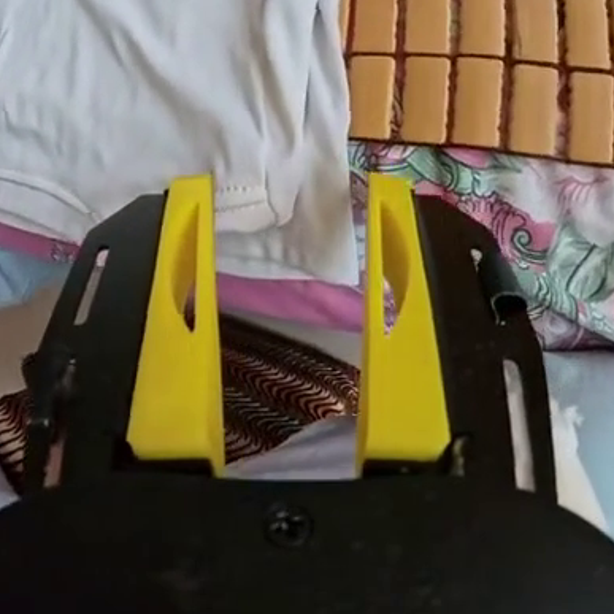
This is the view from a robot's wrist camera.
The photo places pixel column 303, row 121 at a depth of 6.7 in.
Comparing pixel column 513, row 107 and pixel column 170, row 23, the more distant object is pixel column 170, row 23.
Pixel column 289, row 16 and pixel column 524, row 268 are 5.8 in apart.
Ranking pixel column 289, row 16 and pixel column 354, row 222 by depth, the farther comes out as pixel column 354, row 222.
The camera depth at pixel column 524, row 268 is 7.0 in.
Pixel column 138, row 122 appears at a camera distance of 8.0 in.
